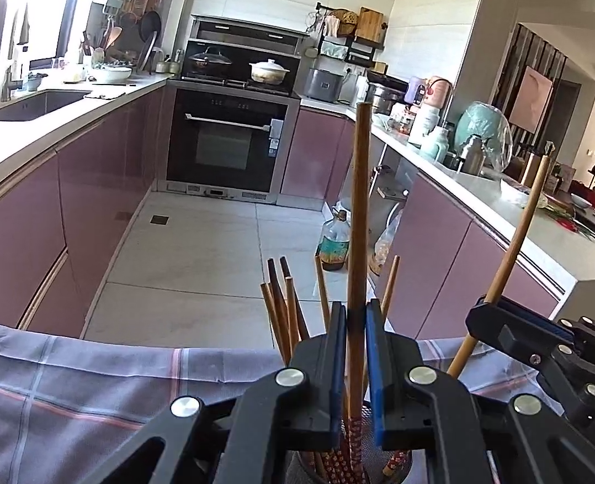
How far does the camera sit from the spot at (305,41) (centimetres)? Its depth is about 234.9 centimetres.
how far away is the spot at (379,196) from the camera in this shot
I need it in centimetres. I'd estimate 176.8 centimetres.
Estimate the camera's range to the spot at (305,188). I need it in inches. That's 97.3 inches.
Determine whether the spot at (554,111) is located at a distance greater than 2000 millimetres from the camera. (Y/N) Y
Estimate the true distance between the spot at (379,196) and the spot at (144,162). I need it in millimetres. I get 1418 millimetres.
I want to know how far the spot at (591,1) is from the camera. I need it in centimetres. Maybe 127.3 centimetres.
